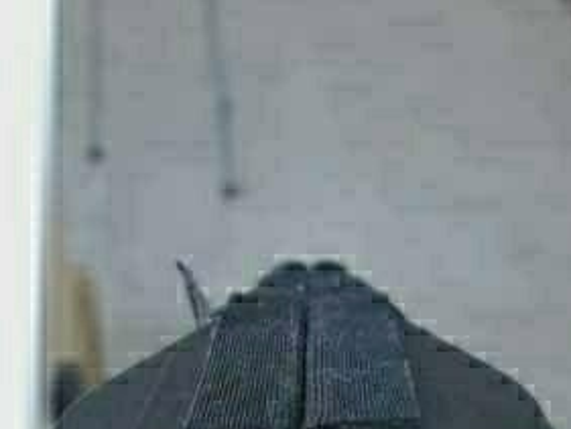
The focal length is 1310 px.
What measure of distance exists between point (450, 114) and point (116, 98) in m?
0.618

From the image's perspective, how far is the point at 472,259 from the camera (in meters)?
2.048

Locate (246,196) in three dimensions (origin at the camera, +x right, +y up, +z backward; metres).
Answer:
(-0.064, 0.030, -2.199)

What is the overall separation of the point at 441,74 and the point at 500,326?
2.427 ft

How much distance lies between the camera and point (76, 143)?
2.333 meters

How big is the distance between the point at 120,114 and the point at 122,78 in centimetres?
13.1

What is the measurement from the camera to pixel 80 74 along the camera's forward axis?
253.1cm

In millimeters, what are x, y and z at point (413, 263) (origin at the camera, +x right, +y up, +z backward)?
(200, -77, -2043)

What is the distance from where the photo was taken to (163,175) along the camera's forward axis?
2252mm

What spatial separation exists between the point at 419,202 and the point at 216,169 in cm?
35.6

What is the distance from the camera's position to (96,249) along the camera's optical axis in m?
2.090

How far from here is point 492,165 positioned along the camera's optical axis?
7.406 feet

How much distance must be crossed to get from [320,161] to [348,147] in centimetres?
6.9

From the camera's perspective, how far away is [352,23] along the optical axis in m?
2.695

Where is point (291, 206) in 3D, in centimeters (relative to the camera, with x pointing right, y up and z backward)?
(1.1, 1.3, -217.4)

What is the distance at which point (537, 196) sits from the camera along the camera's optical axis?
2.179 metres

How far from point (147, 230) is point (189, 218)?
0.074m

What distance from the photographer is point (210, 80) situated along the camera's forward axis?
2.498m
